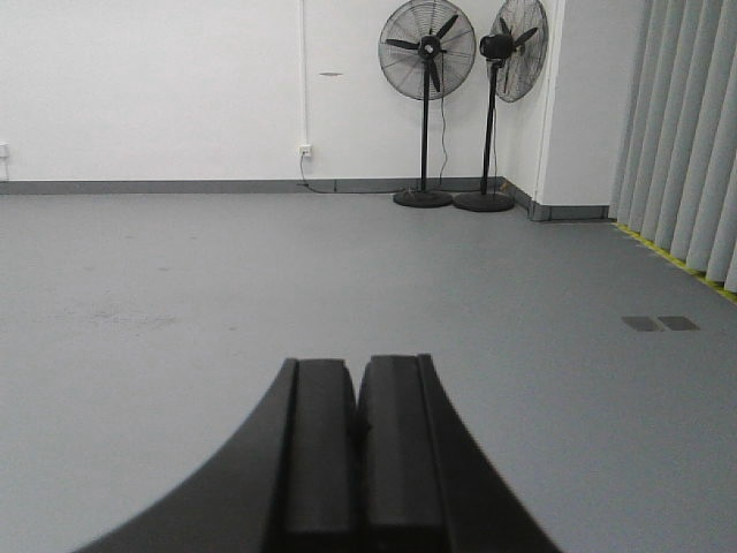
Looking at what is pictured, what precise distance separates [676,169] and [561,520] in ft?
6.49

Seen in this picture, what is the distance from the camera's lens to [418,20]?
3.66 meters

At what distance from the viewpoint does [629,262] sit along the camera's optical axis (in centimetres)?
273.6

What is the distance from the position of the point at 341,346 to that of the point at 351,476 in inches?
76.15

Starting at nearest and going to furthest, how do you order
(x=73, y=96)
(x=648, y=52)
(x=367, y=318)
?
(x=367, y=318), (x=648, y=52), (x=73, y=96)

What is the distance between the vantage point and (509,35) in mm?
3403

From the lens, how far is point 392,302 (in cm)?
233.9

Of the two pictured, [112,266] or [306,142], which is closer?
[112,266]

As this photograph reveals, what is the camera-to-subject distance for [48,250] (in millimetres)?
2985

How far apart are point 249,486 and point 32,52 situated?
4.41 m

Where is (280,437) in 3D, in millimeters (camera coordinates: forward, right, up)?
(103, -13, -33)

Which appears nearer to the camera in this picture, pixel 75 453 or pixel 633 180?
pixel 75 453

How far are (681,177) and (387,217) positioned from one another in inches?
60.64

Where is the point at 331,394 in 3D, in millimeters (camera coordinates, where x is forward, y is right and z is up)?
(117, -5, -29)

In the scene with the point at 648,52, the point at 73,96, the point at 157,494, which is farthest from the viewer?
the point at 73,96

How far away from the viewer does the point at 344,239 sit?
3.10 meters

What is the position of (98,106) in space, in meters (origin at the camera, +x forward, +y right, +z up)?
(3.865, -1.710, 0.976)

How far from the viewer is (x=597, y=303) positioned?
2324 mm

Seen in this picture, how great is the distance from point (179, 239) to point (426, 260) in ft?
4.44

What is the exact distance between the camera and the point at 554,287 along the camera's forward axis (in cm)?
247.9

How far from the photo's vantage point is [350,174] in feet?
13.20

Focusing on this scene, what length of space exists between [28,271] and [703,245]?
10.035ft

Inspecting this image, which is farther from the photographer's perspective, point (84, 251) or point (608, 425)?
point (84, 251)
